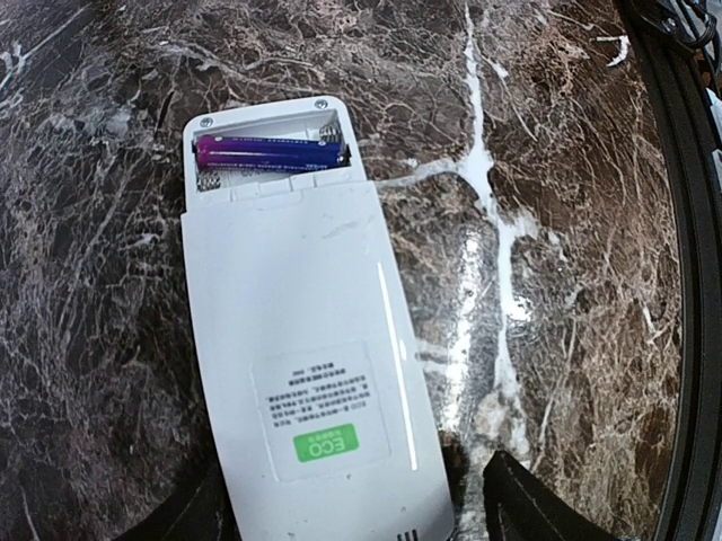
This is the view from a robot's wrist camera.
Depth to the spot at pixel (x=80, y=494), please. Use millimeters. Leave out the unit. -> 87
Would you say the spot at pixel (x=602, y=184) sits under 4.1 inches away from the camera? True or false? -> False
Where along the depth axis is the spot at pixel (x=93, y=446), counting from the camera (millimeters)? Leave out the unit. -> 92
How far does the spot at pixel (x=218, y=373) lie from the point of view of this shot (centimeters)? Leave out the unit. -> 8.7
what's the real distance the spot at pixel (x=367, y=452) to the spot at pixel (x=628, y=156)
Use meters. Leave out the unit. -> 0.171
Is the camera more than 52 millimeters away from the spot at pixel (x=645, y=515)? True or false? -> True
